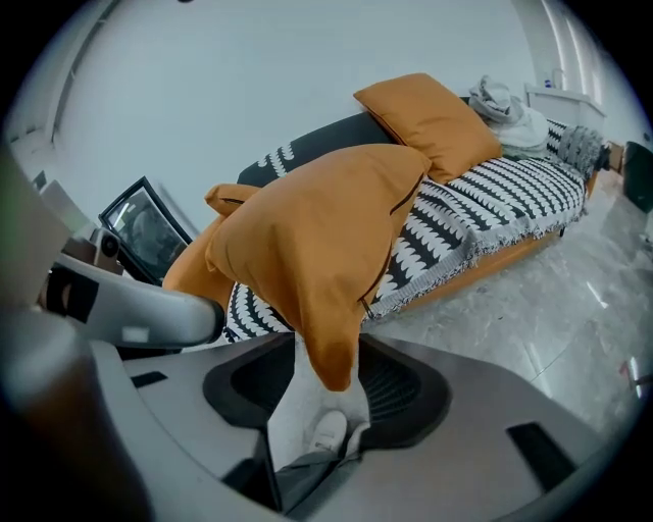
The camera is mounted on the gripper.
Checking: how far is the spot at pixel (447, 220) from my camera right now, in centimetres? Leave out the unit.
26.5
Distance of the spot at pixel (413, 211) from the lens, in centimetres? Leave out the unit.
32.6
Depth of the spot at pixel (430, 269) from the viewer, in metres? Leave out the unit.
0.245
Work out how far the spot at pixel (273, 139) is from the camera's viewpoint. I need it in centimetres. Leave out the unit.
58.9
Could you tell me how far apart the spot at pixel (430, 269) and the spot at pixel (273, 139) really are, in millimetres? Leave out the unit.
794
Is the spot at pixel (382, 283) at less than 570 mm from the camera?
Yes
